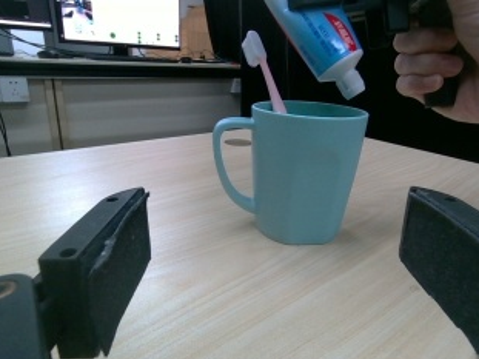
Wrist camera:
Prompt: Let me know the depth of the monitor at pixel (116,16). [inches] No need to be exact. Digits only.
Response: 63

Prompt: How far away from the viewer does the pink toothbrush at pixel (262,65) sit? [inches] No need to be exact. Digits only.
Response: 11

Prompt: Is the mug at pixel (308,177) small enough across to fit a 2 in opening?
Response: no

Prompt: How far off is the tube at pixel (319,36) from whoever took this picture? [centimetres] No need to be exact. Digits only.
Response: 24

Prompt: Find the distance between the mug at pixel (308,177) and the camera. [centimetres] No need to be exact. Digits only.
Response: 24

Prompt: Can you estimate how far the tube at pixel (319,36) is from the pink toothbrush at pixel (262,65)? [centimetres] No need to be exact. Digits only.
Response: 6

